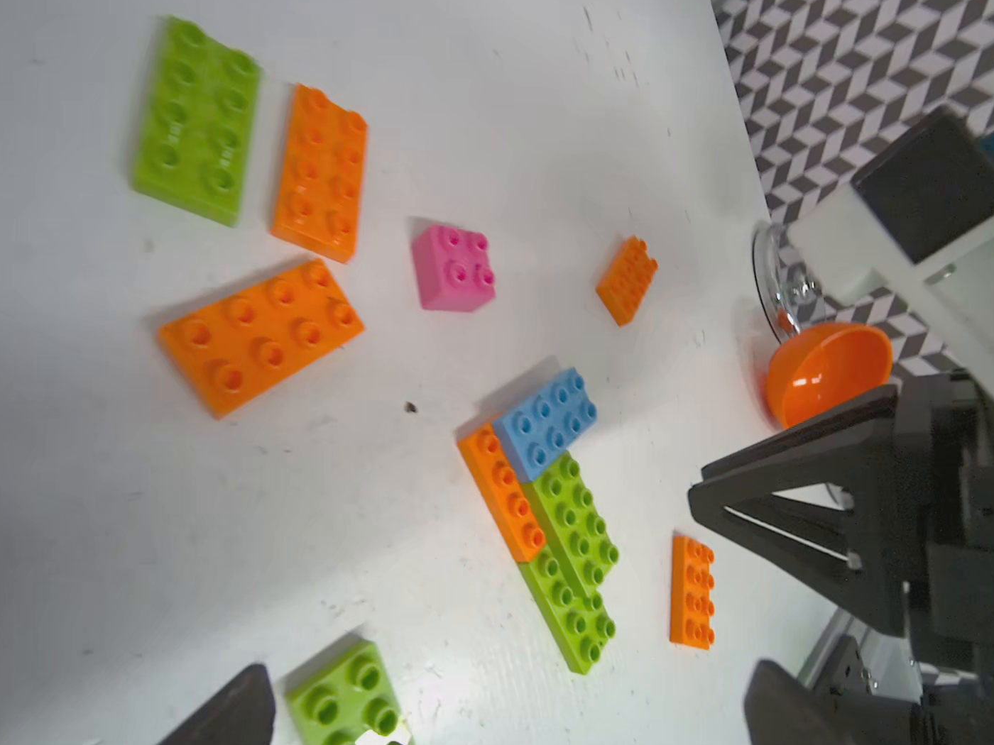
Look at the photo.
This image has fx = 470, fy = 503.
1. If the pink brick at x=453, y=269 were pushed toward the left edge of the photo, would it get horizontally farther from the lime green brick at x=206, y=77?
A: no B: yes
A
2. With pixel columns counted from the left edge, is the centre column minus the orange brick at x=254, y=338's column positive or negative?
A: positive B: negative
A
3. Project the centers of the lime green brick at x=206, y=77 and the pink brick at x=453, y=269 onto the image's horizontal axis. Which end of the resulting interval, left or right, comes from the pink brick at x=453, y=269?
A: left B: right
B
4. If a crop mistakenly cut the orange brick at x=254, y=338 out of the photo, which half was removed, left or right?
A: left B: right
A
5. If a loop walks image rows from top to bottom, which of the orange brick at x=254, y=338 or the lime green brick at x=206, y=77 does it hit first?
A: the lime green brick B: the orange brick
A
